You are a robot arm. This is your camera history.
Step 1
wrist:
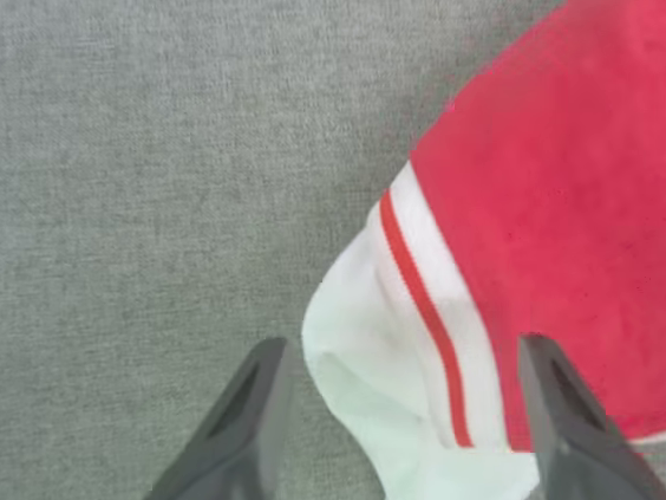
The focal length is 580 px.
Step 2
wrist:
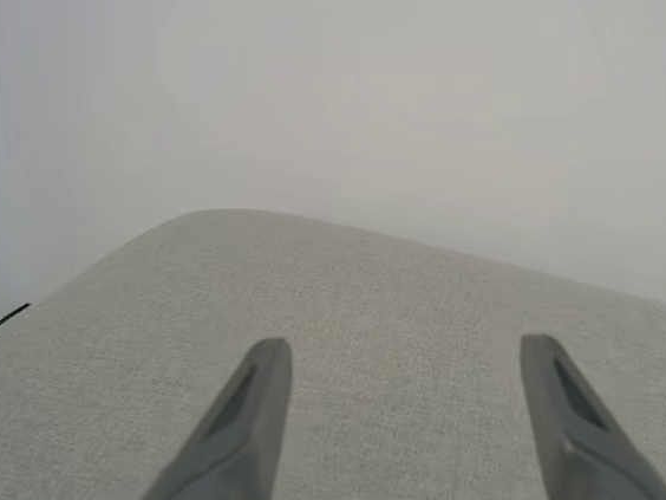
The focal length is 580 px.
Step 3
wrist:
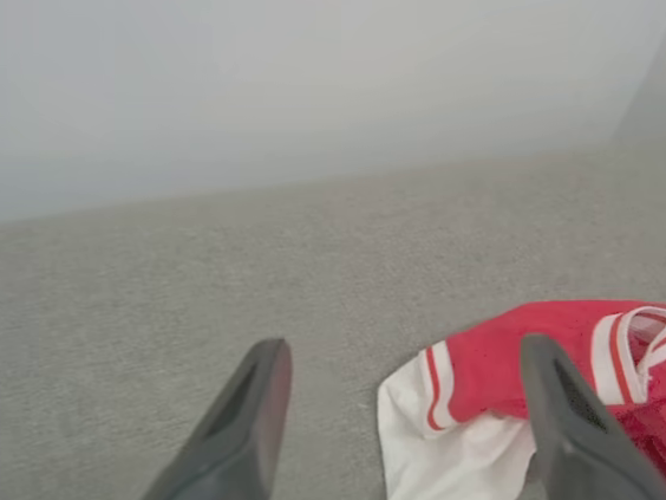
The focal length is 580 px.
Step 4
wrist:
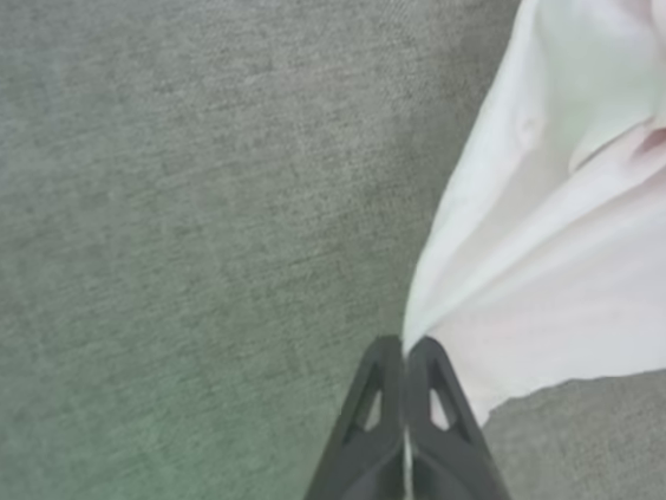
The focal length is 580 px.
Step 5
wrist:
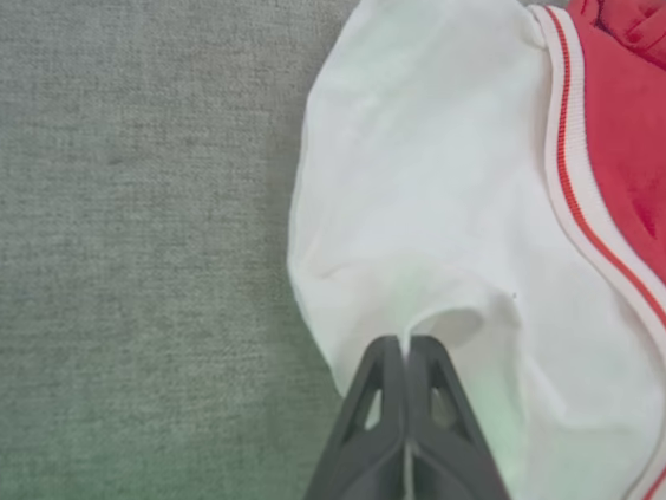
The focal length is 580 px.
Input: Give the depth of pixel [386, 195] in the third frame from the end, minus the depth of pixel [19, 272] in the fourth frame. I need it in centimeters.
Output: 30.3 cm
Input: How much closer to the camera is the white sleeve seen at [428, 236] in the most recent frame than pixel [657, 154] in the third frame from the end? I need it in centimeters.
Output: 37.9 cm
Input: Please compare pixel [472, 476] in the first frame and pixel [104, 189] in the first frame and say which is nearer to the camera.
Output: pixel [472, 476] in the first frame
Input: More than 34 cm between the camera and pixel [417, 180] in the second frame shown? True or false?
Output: true
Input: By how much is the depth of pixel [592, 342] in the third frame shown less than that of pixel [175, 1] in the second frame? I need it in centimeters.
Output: 33.7 cm
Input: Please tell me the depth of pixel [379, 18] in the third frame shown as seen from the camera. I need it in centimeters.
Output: ~51.7 cm
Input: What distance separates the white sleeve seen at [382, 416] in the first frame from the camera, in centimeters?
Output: ~15.0 cm
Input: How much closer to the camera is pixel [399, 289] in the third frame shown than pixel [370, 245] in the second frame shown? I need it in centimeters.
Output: 10.6 cm
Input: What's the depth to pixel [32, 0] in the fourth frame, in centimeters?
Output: ~12.3 cm
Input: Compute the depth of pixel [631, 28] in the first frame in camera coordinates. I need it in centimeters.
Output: ~12.1 cm
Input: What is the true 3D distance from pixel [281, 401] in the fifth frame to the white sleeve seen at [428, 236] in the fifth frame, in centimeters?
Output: ~4.8 cm
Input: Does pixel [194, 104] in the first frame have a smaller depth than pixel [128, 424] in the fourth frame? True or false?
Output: false
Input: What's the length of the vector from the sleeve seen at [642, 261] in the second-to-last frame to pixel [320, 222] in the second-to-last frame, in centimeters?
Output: ~7.8 cm
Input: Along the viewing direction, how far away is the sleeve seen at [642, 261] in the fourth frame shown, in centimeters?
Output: ~13.1 cm
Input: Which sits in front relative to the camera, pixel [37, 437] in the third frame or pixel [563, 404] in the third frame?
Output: pixel [563, 404] in the third frame
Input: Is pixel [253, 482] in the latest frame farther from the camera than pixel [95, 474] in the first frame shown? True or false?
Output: false
